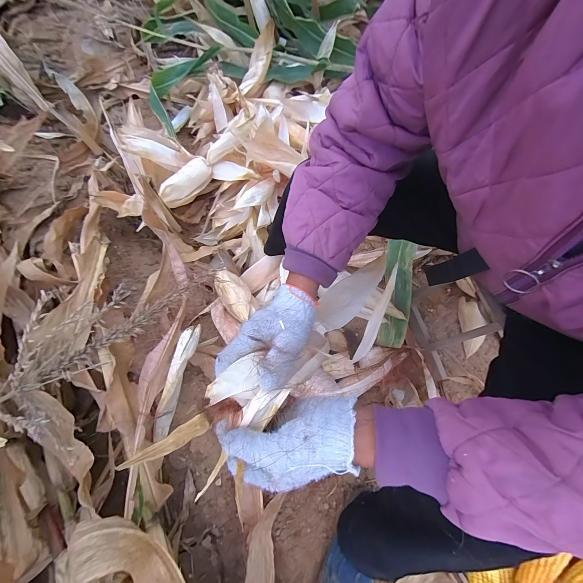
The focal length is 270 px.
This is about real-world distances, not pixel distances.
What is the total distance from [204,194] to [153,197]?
26.1 cm

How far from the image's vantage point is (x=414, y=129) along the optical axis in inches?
10.22

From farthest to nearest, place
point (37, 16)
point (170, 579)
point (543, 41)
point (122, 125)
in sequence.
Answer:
1. point (37, 16)
2. point (122, 125)
3. point (170, 579)
4. point (543, 41)

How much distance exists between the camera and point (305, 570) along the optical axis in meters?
0.500

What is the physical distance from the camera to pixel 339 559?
48.0 centimetres

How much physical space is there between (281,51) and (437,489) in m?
1.165

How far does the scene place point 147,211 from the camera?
1.981ft

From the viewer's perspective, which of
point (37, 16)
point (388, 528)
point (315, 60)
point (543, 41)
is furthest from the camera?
point (37, 16)

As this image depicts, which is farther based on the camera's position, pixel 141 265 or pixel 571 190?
pixel 141 265

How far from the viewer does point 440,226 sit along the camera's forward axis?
0.428 m

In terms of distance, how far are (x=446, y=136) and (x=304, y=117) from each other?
2.512ft

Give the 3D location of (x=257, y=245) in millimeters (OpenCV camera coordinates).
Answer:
(-97, -128, 774)

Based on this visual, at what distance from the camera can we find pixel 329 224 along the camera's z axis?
30.9 centimetres

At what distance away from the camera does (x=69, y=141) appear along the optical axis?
3.608ft

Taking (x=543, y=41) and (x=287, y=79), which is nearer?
(x=543, y=41)

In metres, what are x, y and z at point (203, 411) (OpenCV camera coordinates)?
(-0.073, 0.099, 0.223)

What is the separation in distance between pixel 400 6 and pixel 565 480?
1.165ft

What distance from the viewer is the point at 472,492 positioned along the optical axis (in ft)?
0.596

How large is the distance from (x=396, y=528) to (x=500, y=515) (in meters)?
0.257

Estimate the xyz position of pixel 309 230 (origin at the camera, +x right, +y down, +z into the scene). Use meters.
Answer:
(0.021, -0.069, 0.311)

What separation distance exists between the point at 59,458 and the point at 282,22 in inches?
53.36

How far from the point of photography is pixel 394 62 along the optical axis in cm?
22.4
